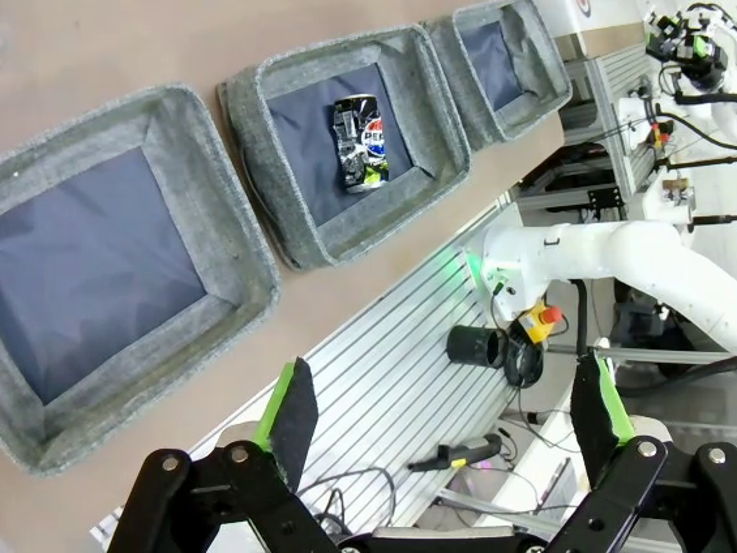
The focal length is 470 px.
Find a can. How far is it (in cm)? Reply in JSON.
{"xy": [358, 144], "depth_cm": 54.6}
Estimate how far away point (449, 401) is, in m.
0.918
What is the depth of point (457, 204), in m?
0.733
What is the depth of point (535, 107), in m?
0.866
